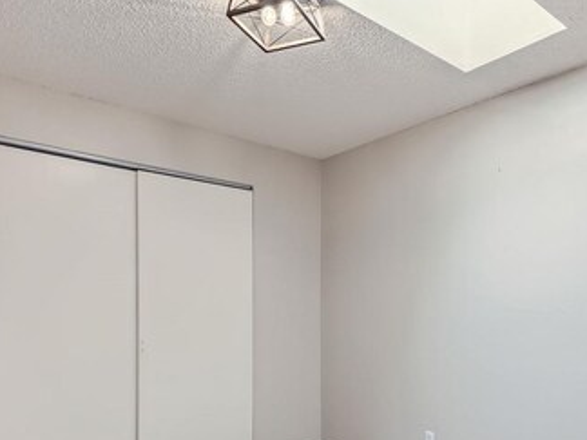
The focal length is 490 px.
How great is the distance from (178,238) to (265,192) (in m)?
0.81

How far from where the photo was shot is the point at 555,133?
8.53 ft

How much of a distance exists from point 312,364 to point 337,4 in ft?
9.10

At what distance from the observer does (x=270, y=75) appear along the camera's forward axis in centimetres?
280

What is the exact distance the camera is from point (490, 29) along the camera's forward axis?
255 centimetres

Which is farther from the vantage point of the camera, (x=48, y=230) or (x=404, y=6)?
(x=48, y=230)

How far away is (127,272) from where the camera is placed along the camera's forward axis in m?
3.22

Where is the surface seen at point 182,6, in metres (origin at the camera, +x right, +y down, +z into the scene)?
(-0.45, -0.87, 2.22)

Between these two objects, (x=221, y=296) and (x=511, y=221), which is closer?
(x=511, y=221)

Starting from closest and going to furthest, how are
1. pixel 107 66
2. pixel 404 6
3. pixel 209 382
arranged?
pixel 404 6, pixel 107 66, pixel 209 382

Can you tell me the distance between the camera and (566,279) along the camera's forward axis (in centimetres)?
242

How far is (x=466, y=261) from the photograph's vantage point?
9.66 ft

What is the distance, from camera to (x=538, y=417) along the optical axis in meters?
2.42

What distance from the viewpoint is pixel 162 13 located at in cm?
229

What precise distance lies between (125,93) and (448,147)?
2012 millimetres

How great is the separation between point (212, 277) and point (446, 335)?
169 cm

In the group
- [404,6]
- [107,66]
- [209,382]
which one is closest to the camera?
[404,6]

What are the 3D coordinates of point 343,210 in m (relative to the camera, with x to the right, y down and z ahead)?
(0.42, -0.05, 3.98)

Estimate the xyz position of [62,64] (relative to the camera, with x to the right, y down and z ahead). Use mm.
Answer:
(-1189, -781, 2790)

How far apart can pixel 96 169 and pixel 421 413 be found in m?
2.62

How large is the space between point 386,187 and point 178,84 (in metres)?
1.57

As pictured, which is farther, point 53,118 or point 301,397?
point 301,397

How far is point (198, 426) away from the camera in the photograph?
334 centimetres
